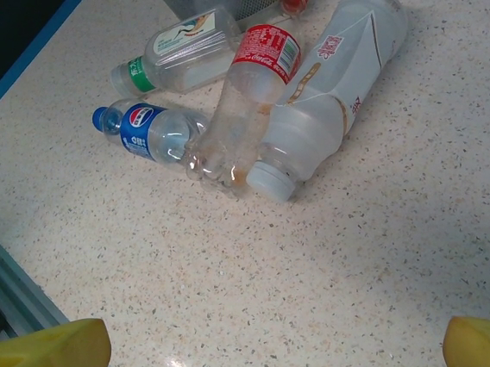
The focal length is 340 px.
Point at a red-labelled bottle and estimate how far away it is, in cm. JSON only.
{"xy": [252, 86], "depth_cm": 31.5}
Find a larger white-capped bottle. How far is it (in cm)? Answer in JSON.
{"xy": [325, 95], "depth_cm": 26.6}
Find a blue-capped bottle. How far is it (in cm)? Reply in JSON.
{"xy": [148, 133], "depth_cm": 32.2}
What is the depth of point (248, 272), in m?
0.298
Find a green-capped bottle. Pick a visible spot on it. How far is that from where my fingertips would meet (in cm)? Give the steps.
Where the fingertips would meet: pixel (275, 335), depth ≈ 9.3 cm
Green-capped bottle: pixel (179, 47), depth ≈ 35.8 cm
Forward = object depth - fingertip depth = 35.8 - 9.3 = 26.5 cm
Right of the fingertips ≈ -9.9 cm
Down from the fingertips ≈ -20.8 cm
Straight-line distance = sqrt(forward^2 + right^2 + down^2) = sqrt(26.5^2 + (-9.9)^2 + (-20.8)^2) = 35.1 cm
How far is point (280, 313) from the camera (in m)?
0.276
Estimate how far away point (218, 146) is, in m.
0.302
